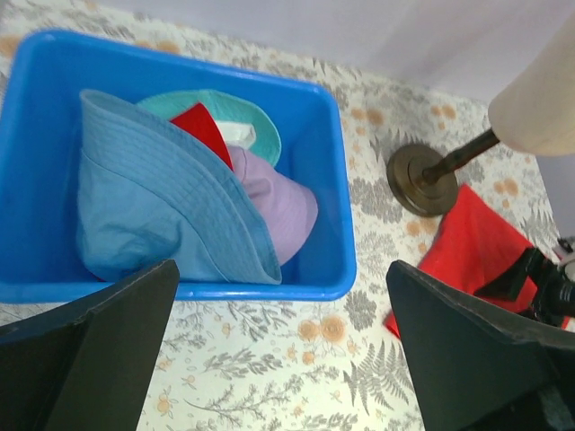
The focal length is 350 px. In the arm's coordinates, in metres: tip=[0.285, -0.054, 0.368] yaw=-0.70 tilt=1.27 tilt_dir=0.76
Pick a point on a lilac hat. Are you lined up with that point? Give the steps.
Lilac hat: at (286, 204)
Going straight down, the gripper lands at: (190, 325)
Offset right in the image ≈ 0.096 m
Offset up in the image ≈ 0.150 m
Image right, in the arm's axes = (cos(yaw), sin(yaw)) = (cos(-0.70), sin(-0.70)) = (0.765, -0.644)
Image up, in the arm's axes = (-sin(yaw), cos(yaw)) = (0.644, 0.765)
Move = offset right × image right + offset up × image up = 0.096 × (0.765, -0.644) + 0.150 × (0.644, 0.765) = (0.170, 0.053) m
Goal = tip + move = (0.285, -0.054) + (0.170, 0.053) = (0.455, -0.001) m
Length of the move = √(0.170² + 0.053²) = 0.178 m
Lined up (within 0.02 m)? 0.178 ≥ 0.02, so no
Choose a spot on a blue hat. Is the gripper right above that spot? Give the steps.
Blue hat: at (160, 197)
Going straight down, the gripper lands at: (190, 325)
Offset right in the image ≈ -0.057 m
Offset up in the image ≈ 0.101 m
Image right, in the arm's axes = (cos(yaw), sin(yaw)) = (cos(-0.70), sin(-0.70)) = (0.765, -0.644)
Image up, in the arm's axes = (-sin(yaw), cos(yaw)) = (0.644, 0.765)
Move = offset right × image right + offset up × image up = -0.057 × (0.765, -0.644) + 0.101 × (0.644, 0.765) = (0.021, 0.114) m
Goal = tip + move = (0.285, -0.054) + (0.021, 0.114) = (0.306, 0.060) m
Length of the move = √(0.021² + 0.114²) = 0.116 m
Lined up (within 0.02 m)? 0.116 ≥ 0.02, so no
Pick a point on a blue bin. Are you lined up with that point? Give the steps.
Blue bin: at (58, 63)
Going straight down, the gripper lands at: (190, 325)
Offset right in the image ≈ -0.194 m
Offset up in the image ≈ 0.283 m
Image right, in the arm's axes = (cos(yaw), sin(yaw)) = (cos(-0.70), sin(-0.70)) = (0.765, -0.644)
Image up, in the arm's axes = (-sin(yaw), cos(yaw)) = (0.644, 0.765)
Move = offset right × image right + offset up × image up = -0.194 × (0.765, -0.644) + 0.283 × (0.644, 0.765) = (0.034, 0.341) m
Goal = tip + move = (0.285, -0.054) + (0.034, 0.341) = (0.319, 0.287) m
Length of the move = √(0.034² + 0.341²) = 0.343 m
Lined up (within 0.02 m)? 0.343 ≥ 0.02, so no
